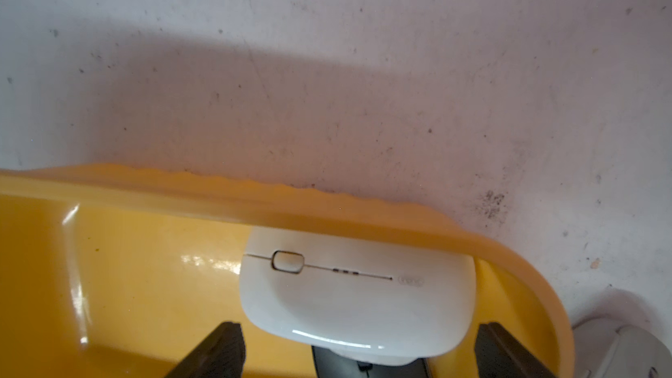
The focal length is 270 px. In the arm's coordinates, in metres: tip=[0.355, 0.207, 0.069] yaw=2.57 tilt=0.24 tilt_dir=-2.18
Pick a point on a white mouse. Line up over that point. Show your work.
White mouse: at (379, 301)
Going straight down, the gripper lands at: (371, 319)
Error right in the picture ≈ 0.003 m
Error up in the picture ≈ 0.007 m
Picture right, in the arm's axes = (cos(yaw), sin(yaw)) = (cos(2.57), sin(2.57)) = (-0.841, 0.541)
Picture up, in the arm's axes = (-sin(yaw), cos(yaw)) = (-0.541, -0.841)
Move = error right × picture right + error up × picture up = 0.003 × (-0.841, 0.541) + 0.007 × (-0.541, -0.841) = (-0.006, -0.004) m
Target = tip + move = (0.355, 0.207) + (-0.006, -0.004) = (0.349, 0.203) m
Length of the move = √((-0.006)² + (-0.004)²) = 0.007 m
Lined up already (within 0.02 m)? 0.007 < 0.02, so yes
